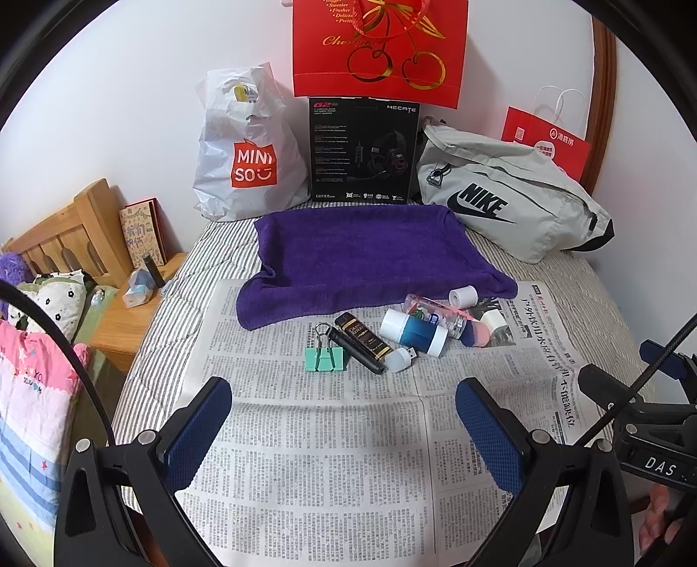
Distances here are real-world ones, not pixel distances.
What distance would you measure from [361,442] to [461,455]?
0.334 ft

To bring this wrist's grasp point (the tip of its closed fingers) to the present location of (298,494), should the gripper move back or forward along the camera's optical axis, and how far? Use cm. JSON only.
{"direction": "forward", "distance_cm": 6.3}

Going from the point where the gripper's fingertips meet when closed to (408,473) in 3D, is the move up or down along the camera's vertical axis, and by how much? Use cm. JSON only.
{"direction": "down", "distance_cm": 12.2}

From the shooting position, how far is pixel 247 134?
345mm

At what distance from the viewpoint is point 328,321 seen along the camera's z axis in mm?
337

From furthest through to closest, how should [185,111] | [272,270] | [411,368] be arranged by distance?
1. [185,111]
2. [272,270]
3. [411,368]

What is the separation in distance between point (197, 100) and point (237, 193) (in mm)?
316

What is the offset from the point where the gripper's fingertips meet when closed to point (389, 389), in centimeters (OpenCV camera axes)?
(4.8, 5.6, 13.9)

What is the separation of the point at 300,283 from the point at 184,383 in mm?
208

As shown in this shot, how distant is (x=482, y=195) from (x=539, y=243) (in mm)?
141

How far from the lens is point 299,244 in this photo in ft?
1.429

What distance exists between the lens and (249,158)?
1.308ft

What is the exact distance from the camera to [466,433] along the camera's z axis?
0.227 meters

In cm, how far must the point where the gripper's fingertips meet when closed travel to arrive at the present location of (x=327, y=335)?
18.1

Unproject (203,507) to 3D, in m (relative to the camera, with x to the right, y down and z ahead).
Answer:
(-0.135, 0.195, 0.173)

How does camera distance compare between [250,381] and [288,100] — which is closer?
[250,381]

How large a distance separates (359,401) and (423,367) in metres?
0.086

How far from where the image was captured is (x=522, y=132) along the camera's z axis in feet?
1.275

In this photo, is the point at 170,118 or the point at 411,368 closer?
the point at 411,368

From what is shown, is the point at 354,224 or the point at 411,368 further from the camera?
the point at 354,224

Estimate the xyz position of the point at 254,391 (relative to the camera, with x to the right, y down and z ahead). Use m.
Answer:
(-0.097, 0.094, 0.265)

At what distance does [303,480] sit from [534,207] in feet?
1.711

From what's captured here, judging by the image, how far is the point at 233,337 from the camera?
1.029 feet

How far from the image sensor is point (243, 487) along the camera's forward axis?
193mm

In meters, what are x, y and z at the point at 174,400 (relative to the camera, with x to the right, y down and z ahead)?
(-0.197, 0.113, 0.250)

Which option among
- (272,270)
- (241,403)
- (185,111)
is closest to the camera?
(241,403)

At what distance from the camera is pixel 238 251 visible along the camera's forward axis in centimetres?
43.7
